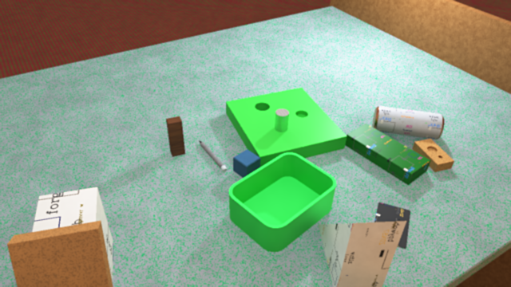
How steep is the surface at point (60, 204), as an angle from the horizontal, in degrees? 0°
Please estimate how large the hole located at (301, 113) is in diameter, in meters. 0.027 m
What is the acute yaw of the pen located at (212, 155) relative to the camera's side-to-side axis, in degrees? 57°
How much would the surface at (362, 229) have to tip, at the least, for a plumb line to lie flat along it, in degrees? 0°
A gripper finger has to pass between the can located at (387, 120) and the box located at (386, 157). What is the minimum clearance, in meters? 0.012 m
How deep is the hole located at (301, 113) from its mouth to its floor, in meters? 0.010 m
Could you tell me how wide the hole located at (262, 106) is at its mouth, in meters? 0.033 m
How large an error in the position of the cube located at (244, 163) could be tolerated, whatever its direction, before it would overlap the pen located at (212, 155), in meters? 0.011 m
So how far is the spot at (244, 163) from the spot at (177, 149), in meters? 0.143 m
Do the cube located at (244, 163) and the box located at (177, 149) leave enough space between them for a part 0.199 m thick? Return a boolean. false
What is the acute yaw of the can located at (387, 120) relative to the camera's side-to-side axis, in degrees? 12°
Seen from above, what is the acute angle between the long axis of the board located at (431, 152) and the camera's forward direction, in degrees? 19°
